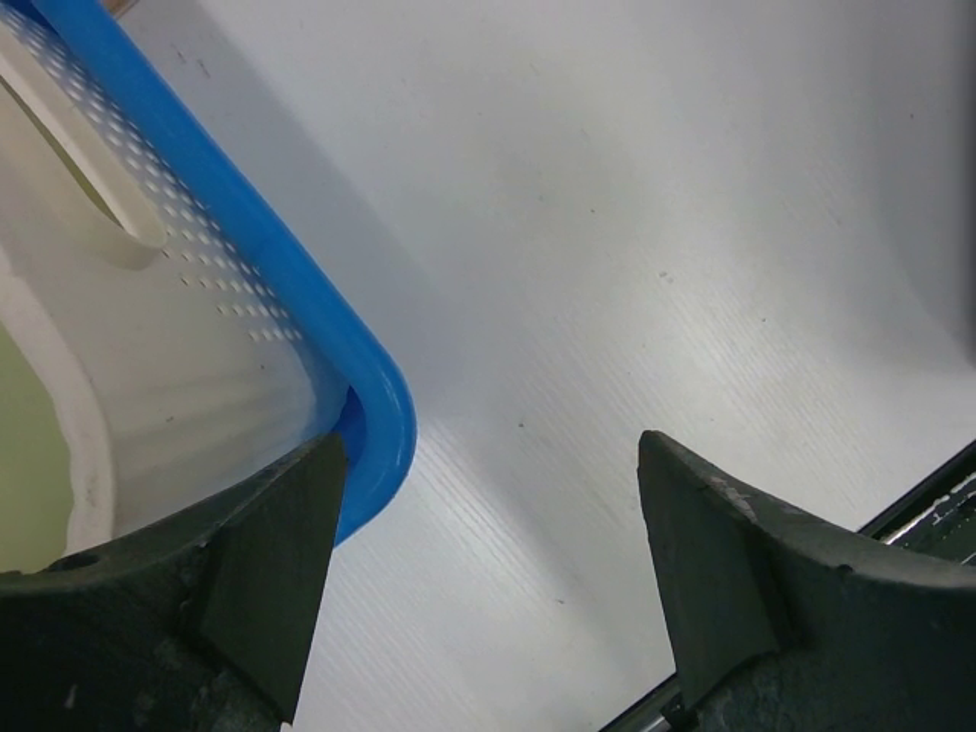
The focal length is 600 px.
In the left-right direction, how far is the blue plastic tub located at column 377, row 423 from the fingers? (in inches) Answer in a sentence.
For the fingers to line up with the blue plastic tub located at column 377, row 423, the hand should shift 1.6 inches to the left.
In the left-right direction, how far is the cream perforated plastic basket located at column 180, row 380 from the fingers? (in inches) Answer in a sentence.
For the fingers to line up with the cream perforated plastic basket located at column 180, row 380, the hand should shift 3.1 inches to the left.
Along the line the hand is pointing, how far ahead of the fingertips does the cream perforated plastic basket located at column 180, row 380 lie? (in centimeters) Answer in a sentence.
Ignoring sideways offset, the cream perforated plastic basket located at column 180, row 380 is ahead of the fingertips along the gripper's axis by 1.4 centimeters.
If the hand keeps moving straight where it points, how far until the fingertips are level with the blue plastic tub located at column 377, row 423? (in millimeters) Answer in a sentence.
The axial distance from the jaws to the blue plastic tub located at column 377, row 423 is 44 millimeters.
